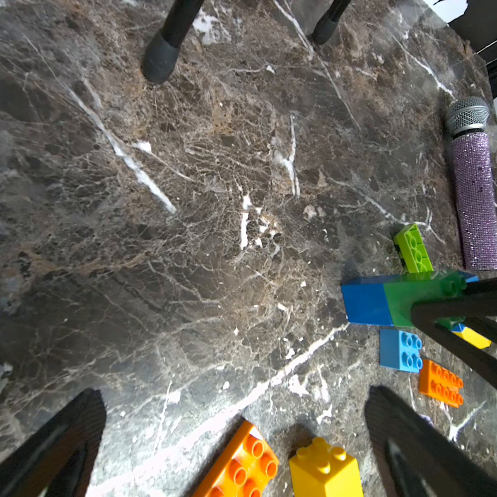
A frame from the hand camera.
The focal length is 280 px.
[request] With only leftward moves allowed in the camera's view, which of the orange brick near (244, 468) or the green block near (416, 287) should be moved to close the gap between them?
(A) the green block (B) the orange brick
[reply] A
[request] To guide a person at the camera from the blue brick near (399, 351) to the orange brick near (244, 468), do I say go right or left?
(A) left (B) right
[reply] A
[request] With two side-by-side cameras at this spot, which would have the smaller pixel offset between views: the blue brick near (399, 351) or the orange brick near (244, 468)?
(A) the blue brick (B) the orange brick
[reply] A
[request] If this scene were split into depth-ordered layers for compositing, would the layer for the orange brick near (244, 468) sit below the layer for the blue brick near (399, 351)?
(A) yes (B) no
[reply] B
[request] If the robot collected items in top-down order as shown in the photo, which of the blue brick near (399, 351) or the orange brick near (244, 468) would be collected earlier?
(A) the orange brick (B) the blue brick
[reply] B
